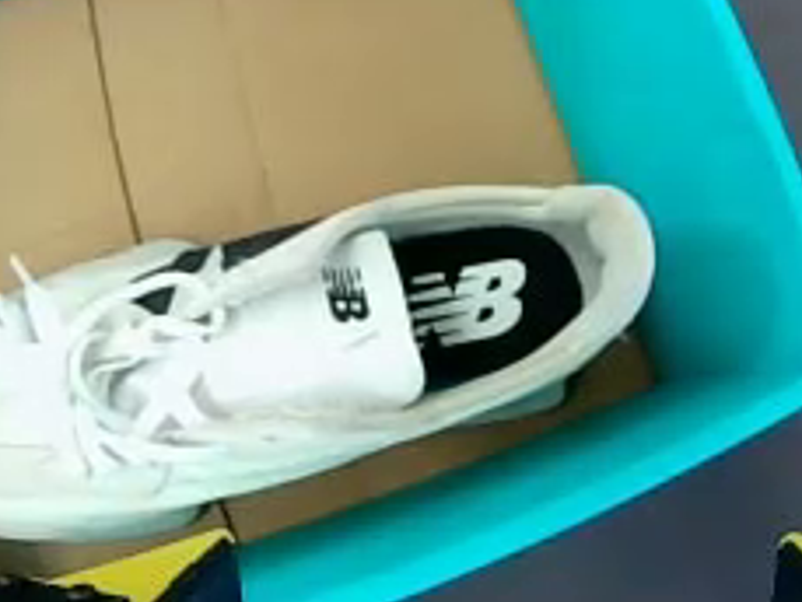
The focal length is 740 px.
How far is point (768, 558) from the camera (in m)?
0.359
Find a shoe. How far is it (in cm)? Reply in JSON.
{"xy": [166, 379], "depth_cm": 20.7}
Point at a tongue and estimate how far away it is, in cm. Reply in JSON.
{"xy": [323, 344], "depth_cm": 21.1}
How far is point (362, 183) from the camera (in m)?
0.328
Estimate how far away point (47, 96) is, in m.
0.288
